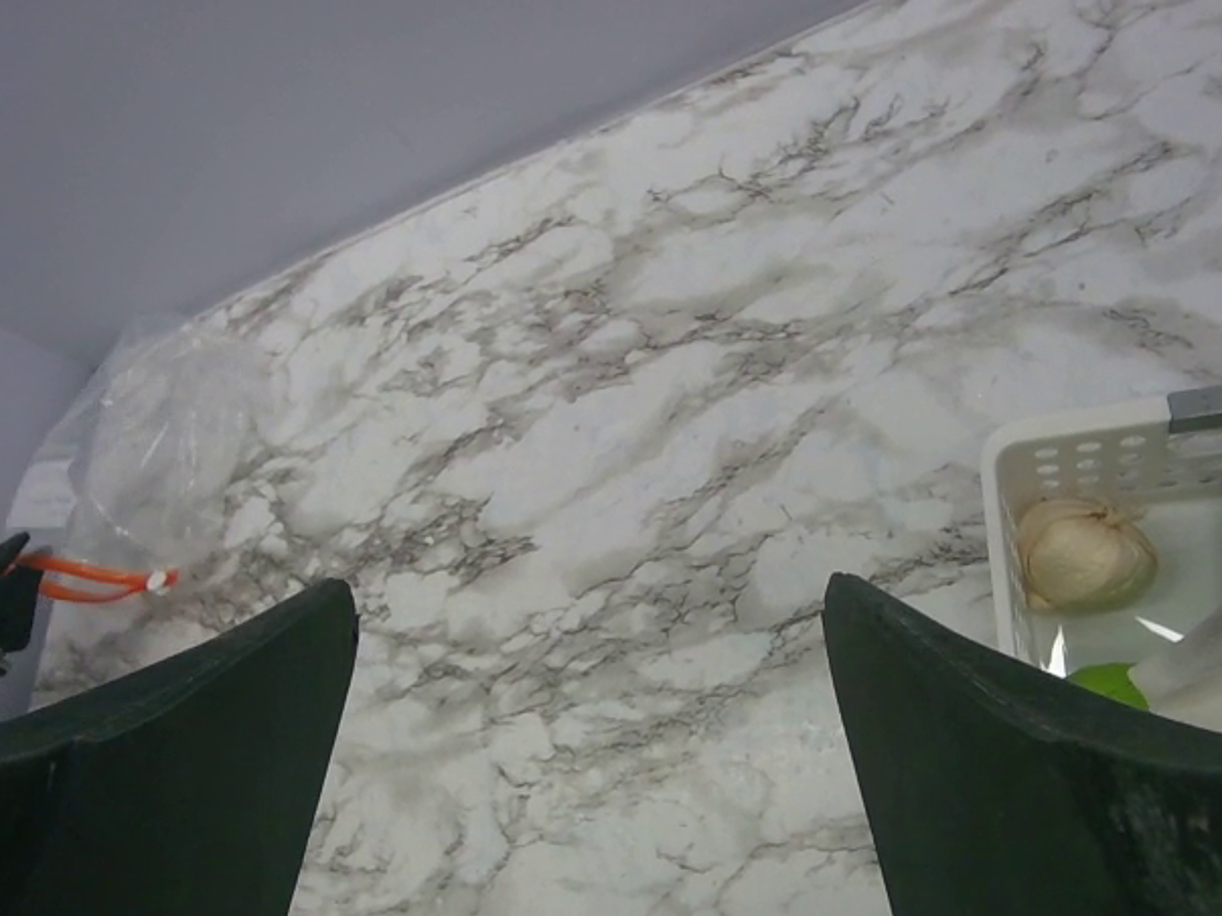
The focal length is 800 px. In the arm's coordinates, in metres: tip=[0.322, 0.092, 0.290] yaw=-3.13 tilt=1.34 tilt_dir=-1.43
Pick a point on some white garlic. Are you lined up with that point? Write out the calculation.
White garlic: pixel (1085, 558)
Spot straight below the gripper: (886, 749)
Error right in the image ≈ 0.097 m
Error up in the image ≈ 0.063 m
Image right, in the arm's axes = (cos(yaw), sin(yaw)) = (cos(-3.13), sin(-3.13)) = (-1.000, -0.012)
Image up, in the arm's axes = (-sin(yaw), cos(yaw)) = (0.012, -1.000)
Move = error right × image right + error up × image up = 0.097 × (-1.000, -0.012) + 0.063 × (0.012, -1.000) = (-0.096, -0.064) m
Goal = tip + move = (0.322, 0.092) + (-0.096, -0.064) = (0.226, 0.028) m
Distance to move = √((-0.096)² + (-0.064)²) = 0.115 m
Lined up (within 0.02 m)? 0.115 ≥ 0.02, so no
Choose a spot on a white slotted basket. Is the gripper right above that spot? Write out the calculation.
White slotted basket: pixel (1178, 456)
Spot straight below the gripper: (886, 749)
Error right in the image ≈ 0.136 m
Error up in the image ≈ 0.094 m
Image right, in the arm's axes = (cos(yaw), sin(yaw)) = (cos(-3.13), sin(-3.13)) = (-1.000, -0.012)
Image up, in the arm's axes = (-sin(yaw), cos(yaw)) = (0.012, -1.000)
Move = error right × image right + error up × image up = 0.136 × (-1.000, -0.012) + 0.094 × (0.012, -1.000) = (-0.135, -0.096) m
Goal = tip + move = (0.322, 0.092) + (-0.135, -0.096) = (0.187, -0.004) m
Distance to move = √((-0.135)² + (-0.096)²) = 0.166 m
Lined up (within 0.02 m)? 0.166 ≥ 0.02, so no
